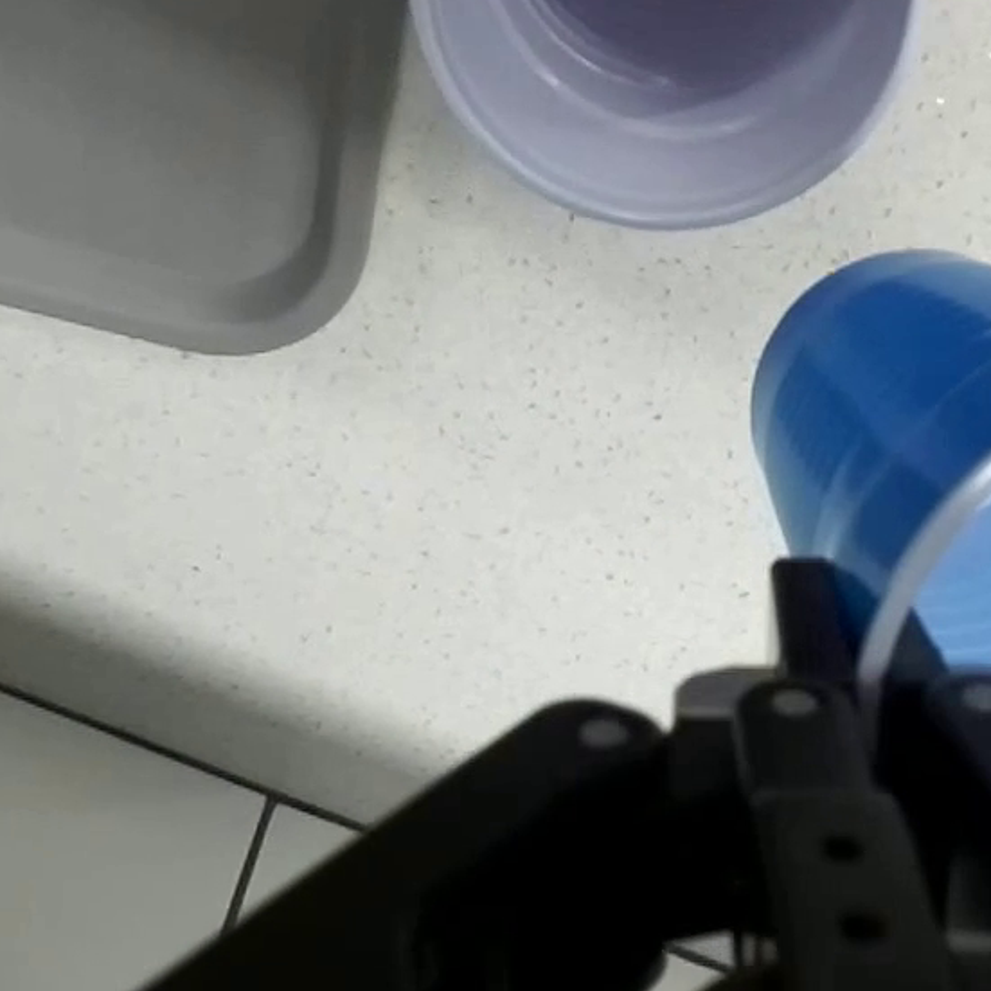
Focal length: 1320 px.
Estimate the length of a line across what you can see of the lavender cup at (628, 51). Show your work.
Real size ≈ 8.9 cm
Edges: (423, 51), (905, 51)
Size in the image = 905 - 423 = 482 px
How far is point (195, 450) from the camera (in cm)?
49.0
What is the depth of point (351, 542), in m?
0.51
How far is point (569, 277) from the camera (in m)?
0.42
